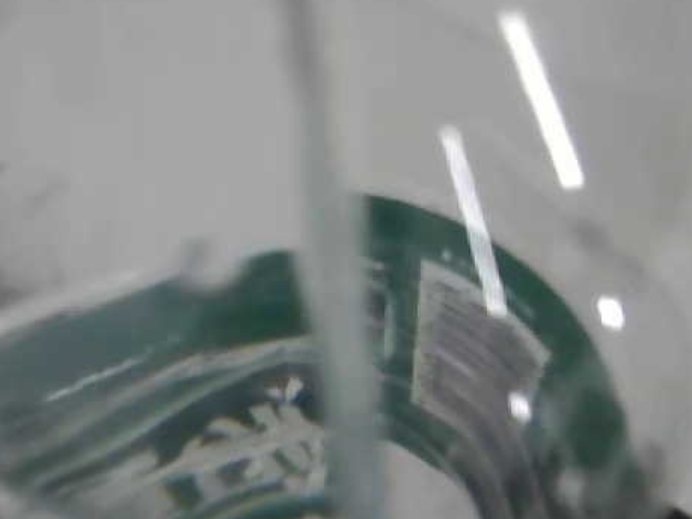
<question>From where this photo was taken, how far away is the surface at x=131, y=47?</question>
<answer>0.311 m</answer>
<question>Depth to the surface at x=480, y=39, please.</question>
<answer>0.344 m</answer>
<question>So how far away from us is the surface at x=133, y=44 in this picture?</question>
<answer>0.312 m</answer>
<question>Given 0.7 m, is the surface at x=186, y=15 nearer the camera than that? (Y/N)</question>
<answer>Y</answer>
<question>What is the distance between the camera and the surface at x=110, y=27?</question>
<answer>0.315 m</answer>
